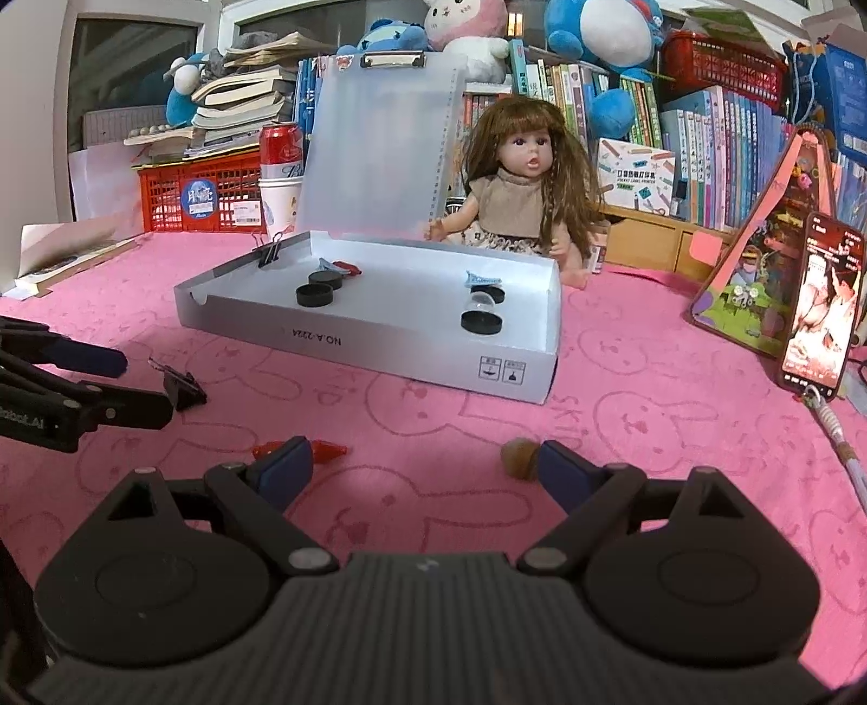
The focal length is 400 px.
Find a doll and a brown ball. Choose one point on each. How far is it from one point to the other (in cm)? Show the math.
Doll: at (521, 185), depth: about 46.3 cm
Brown ball: at (518, 459), depth: about 18.2 cm
Difference in the image plane: about 26.2 cm
Depth difference = 46.3 - 18.2 = 28.1 cm
Straight-line distance = sqrt(difference in the image plane^2 + depth difference^2) = sqrt(26.2^2 + 28.1^2) = 38.4 cm
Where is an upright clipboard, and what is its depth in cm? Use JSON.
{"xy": [379, 141], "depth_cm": 52.2}
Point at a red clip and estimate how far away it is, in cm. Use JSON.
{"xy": [324, 450], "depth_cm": 18.3}
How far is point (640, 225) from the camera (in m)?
0.500
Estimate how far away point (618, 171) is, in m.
0.488
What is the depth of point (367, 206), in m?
0.537
